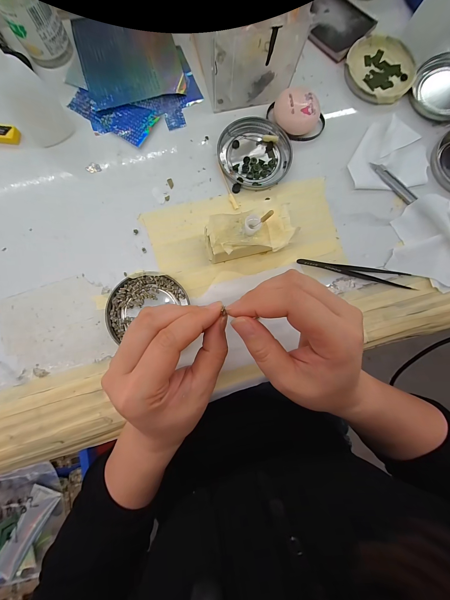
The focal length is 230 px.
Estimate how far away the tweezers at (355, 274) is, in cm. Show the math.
Opposite edges: (300, 258), (405, 276)
Actual size parallel to the image plane ≈ 11.2 cm
Size in the image = √((405 - 300)² + (276 - 258)²) = 107 px
Distance from the camera = focal length × actual size / size in the image = 230 × 11.2 / 107 = 24.1 cm
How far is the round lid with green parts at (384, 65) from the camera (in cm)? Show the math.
Opposite edges: (344, 69), (416, 69)
Actual size parallel to the image plane ≈ 8.4 cm
Size in the image = 416 - 344 = 72 px
Distance from the camera = focal length × actual size / size in the image = 230 × 8.4 / 72 = 26.8 cm
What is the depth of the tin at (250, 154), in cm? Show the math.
Opposite edges: (255, 116), (255, 191)
Actual size parallel to the image plane ≈ 8.1 cm
Size in the image = 191 - 116 = 75 px
Distance from the camera = focal length × actual size / size in the image = 230 × 8.1 / 75 = 24.8 cm
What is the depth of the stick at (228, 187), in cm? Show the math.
Opposite edges: (220, 168), (238, 210)
Actual size parallel to the image plane ≈ 4.9 cm
Size in the image = √((238 - 220)² + (210 - 168)²) = 46 px
Distance from the camera = focal length × actual size / size in the image = 230 × 4.9 / 46 = 24.5 cm
